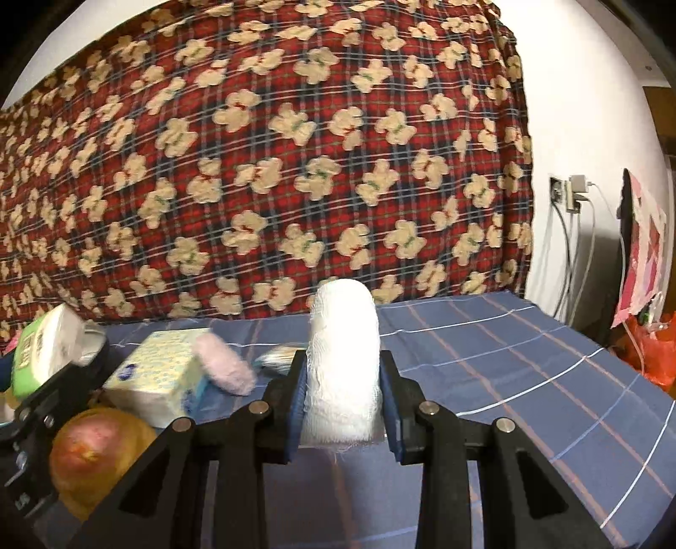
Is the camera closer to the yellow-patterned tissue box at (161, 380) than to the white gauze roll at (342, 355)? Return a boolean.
False
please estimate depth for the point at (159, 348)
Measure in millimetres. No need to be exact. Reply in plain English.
In this image, the depth of the point at (159, 348) is roughly 233mm.
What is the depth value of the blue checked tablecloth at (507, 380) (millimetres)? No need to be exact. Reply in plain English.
By my estimate, the blue checked tablecloth at (507, 380) is 246mm from the camera.
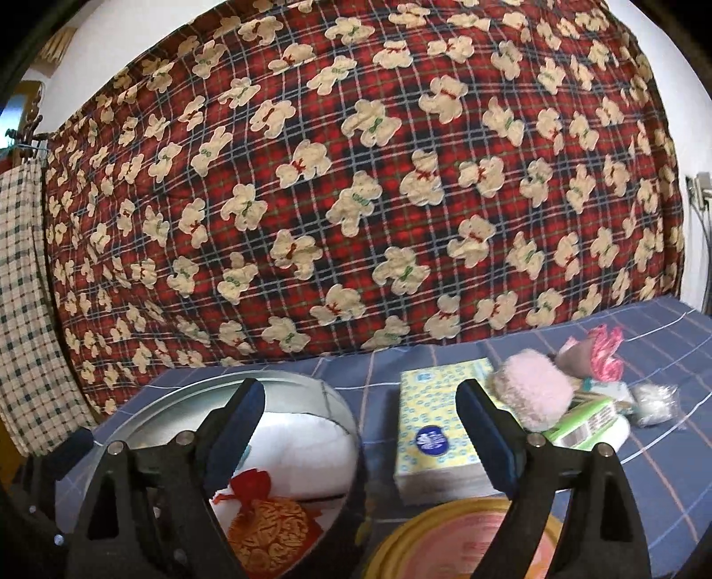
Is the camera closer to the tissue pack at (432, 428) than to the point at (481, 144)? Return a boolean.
True
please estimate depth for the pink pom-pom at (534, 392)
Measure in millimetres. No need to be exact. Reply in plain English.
In this image, the depth of the pink pom-pom at (534, 392) is roughly 164mm.
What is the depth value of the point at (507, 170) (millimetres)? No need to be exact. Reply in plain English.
By my estimate, the point at (507, 170) is 312mm from the camera.
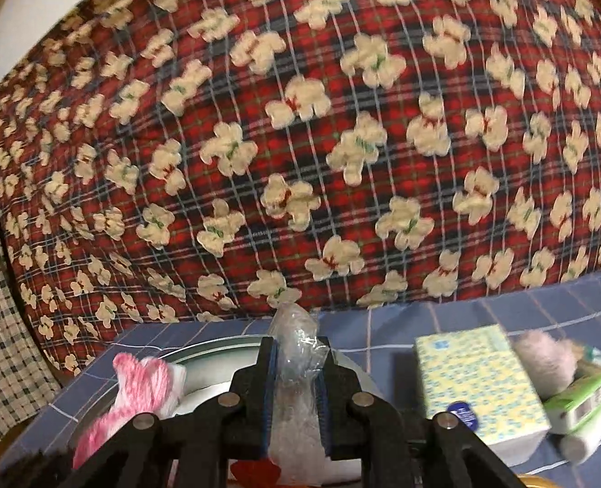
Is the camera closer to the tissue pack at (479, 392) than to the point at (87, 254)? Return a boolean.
True
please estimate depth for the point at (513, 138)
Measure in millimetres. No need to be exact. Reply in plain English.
In this image, the depth of the point at (513, 138) is roughly 276mm.
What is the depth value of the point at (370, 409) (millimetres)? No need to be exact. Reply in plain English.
By my estimate, the point at (370, 409) is 67mm from the camera.
